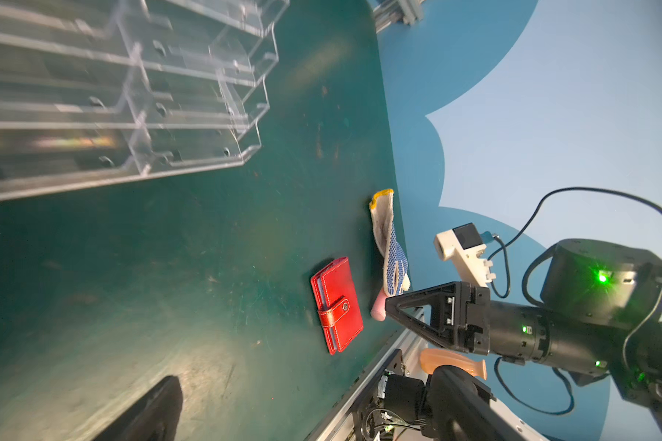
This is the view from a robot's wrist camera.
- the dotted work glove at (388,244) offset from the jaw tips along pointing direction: 321 mm
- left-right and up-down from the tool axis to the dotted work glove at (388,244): right by 150 mm and down by 126 mm
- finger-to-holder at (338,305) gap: 230 mm
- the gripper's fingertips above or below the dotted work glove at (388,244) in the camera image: below
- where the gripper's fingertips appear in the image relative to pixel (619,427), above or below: above
